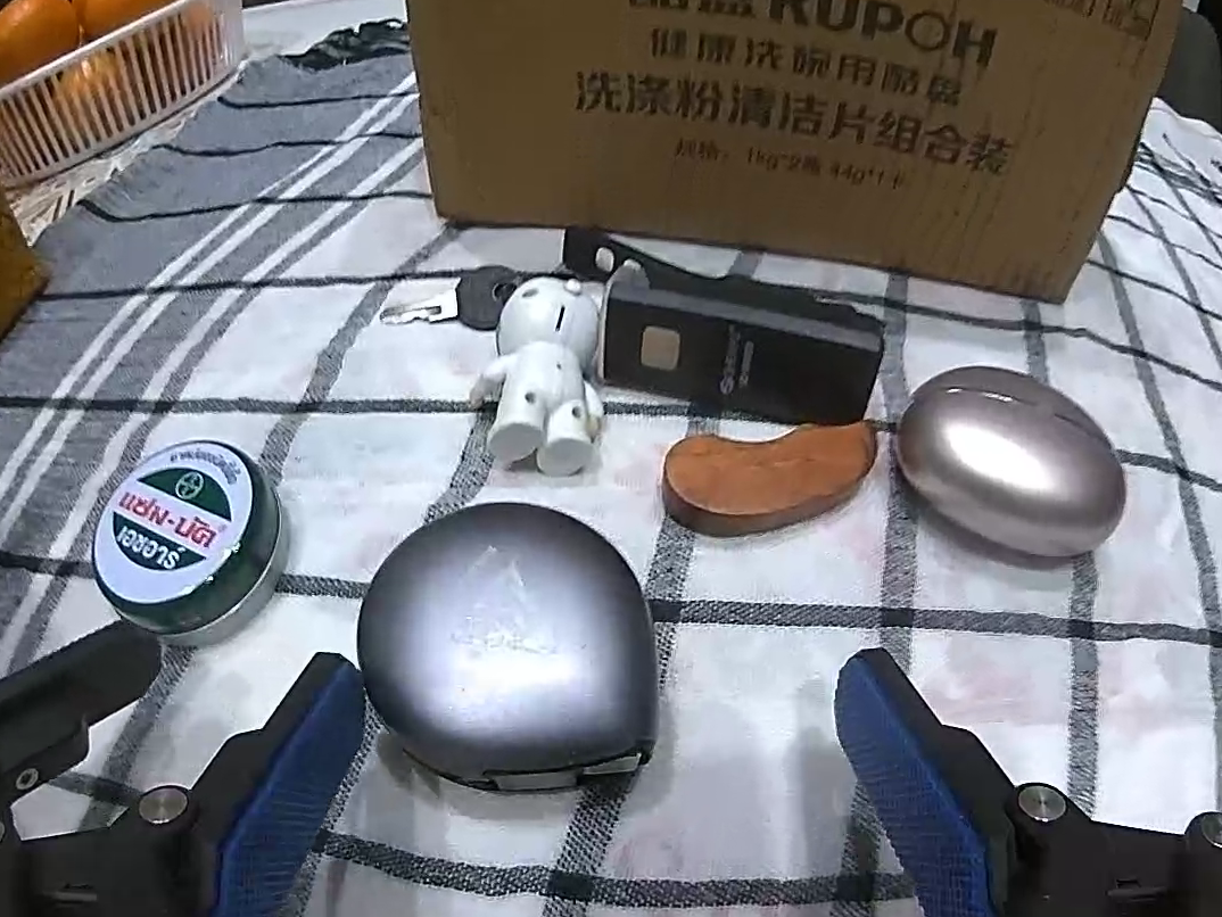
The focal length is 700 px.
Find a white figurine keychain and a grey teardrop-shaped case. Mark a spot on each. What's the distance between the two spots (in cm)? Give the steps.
White figurine keychain: at (550, 413), depth: about 15.8 cm
Grey teardrop-shaped case: at (505, 634), depth: about 11.3 cm
Difference across the image: about 4.0 cm
Depth difference = 15.8 - 11.3 = 4.5 cm
Total distance = sqrt(difference across the image^2 + depth difference^2) = sqrt(4.0^2 + 4.5^2) = 6.0 cm
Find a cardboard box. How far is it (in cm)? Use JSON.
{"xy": [752, 18], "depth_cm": 15.7}
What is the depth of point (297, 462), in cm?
16.9
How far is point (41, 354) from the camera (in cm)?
20.6
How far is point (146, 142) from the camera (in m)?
0.330
